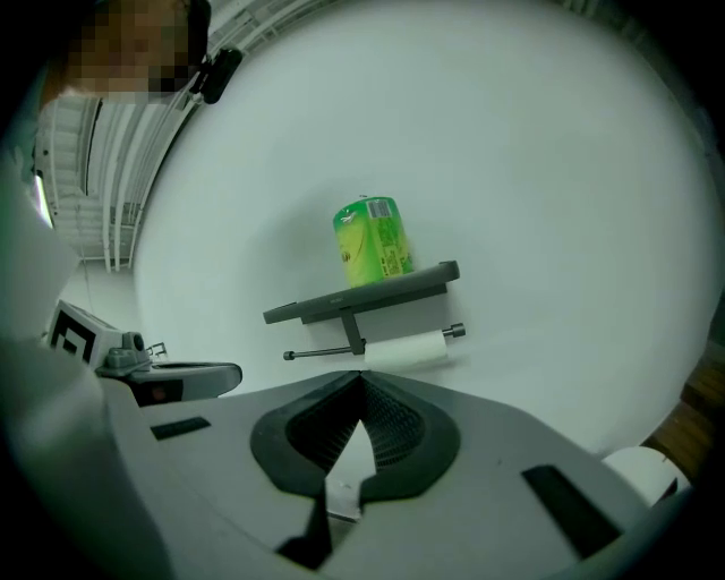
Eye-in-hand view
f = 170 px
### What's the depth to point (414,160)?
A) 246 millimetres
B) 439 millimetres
A

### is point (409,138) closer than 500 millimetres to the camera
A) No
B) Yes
B

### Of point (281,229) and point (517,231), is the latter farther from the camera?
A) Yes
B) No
B

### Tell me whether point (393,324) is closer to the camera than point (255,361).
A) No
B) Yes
B

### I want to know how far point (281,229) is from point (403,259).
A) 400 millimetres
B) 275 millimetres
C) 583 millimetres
B

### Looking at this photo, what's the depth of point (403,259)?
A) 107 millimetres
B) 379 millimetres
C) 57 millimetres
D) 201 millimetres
D

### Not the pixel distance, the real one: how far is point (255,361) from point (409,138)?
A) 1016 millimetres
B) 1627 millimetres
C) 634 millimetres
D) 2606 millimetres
C

